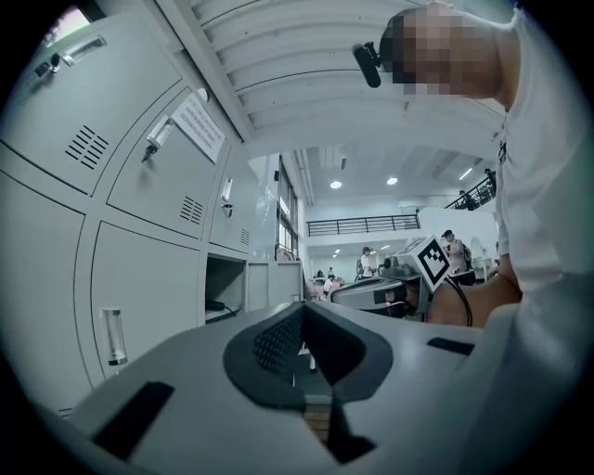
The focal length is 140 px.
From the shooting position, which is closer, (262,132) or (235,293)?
(235,293)

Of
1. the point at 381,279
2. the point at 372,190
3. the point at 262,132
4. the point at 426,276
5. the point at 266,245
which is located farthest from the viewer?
the point at 372,190

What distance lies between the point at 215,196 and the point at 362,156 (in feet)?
17.67

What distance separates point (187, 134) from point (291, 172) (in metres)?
5.08

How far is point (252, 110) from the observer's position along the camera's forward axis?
1190 millimetres

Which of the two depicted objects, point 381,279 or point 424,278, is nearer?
point 424,278

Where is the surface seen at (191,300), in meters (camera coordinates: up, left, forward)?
(-0.175, 0.288, 0.304)

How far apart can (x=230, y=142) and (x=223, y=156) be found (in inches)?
4.00

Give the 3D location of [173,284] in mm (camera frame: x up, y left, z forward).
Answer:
(-117, 300, 258)

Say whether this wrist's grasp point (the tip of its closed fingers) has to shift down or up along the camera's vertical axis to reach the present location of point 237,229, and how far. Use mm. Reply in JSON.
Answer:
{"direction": "up", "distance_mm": 78}

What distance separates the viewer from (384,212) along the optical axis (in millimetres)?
6168

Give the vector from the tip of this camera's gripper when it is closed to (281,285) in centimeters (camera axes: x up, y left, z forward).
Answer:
(-17.5, 8.6, 50.8)

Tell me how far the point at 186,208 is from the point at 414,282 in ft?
1.67

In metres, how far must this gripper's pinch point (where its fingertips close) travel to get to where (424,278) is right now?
0.17

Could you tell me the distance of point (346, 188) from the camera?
5951 mm

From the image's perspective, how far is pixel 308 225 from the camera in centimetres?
664.5

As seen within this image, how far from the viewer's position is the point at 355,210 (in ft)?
21.09

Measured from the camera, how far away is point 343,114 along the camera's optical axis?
120.9 cm

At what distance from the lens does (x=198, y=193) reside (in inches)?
14.05

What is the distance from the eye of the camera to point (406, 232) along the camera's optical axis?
5831mm

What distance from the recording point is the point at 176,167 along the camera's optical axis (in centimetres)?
27.5

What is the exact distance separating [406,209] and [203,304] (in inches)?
320.07

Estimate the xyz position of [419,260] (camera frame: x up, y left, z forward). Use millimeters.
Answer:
(-34, -166, 155)

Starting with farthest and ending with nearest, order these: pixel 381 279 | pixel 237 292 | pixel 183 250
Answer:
pixel 237 292 > pixel 183 250 > pixel 381 279

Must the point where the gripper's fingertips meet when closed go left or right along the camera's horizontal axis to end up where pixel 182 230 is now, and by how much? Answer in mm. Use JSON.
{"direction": "left", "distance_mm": 310}

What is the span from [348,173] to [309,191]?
1891 millimetres

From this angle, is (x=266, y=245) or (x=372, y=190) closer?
(x=266, y=245)
